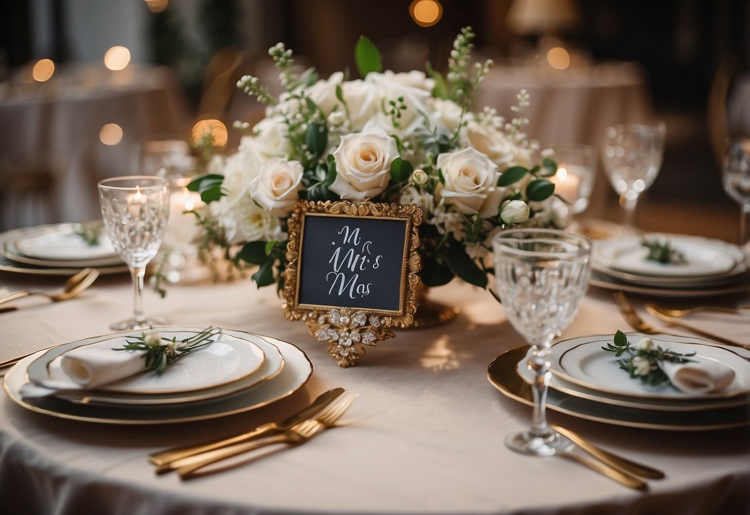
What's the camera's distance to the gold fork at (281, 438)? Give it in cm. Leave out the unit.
100.9
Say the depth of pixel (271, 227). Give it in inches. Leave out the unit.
50.7
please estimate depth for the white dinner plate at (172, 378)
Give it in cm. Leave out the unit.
107.8
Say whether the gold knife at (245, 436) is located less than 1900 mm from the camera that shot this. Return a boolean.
True
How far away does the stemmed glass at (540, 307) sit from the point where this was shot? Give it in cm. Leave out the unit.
98.1
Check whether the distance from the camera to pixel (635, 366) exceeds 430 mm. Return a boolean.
True
